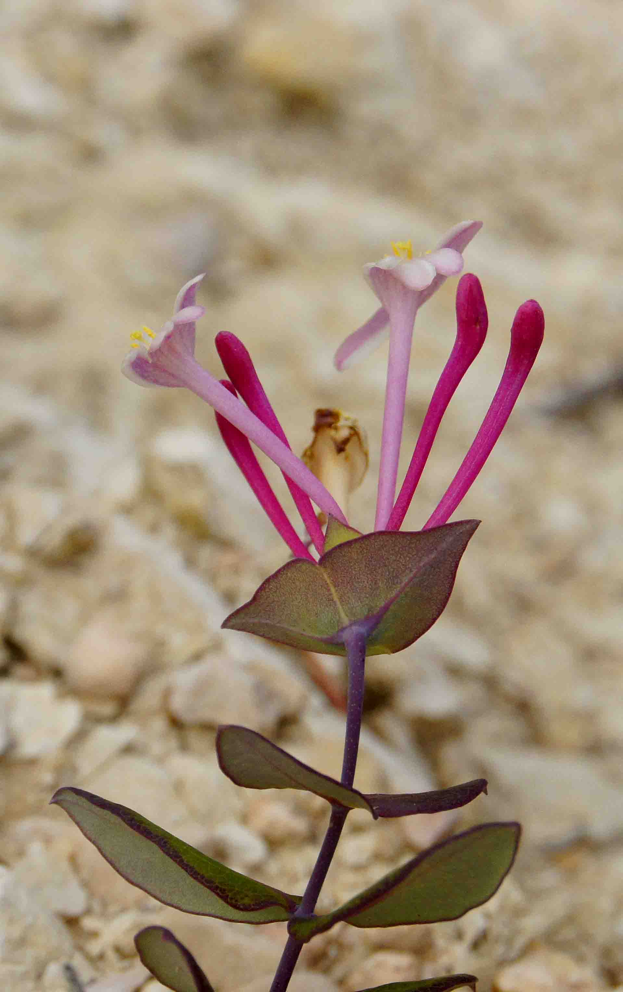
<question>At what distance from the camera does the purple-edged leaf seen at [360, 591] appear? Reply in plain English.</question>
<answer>16.9 cm from the camera.</answer>
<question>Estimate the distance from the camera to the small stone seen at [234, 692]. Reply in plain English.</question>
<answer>The small stone seen at [234, 692] sits about 25.8 cm away.</answer>
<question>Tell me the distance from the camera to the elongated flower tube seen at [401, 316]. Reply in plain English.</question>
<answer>I'd say 18.7 cm.</answer>
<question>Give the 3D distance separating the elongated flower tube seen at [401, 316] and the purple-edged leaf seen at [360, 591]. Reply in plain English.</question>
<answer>3.8 cm</answer>
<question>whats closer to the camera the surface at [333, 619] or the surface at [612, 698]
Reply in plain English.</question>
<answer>I'd say the surface at [333, 619].</answer>
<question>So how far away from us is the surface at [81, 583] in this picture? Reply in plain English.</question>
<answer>It's about 28.6 cm away.</answer>
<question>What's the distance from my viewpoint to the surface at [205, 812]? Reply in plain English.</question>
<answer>That's 23.8 cm.</answer>
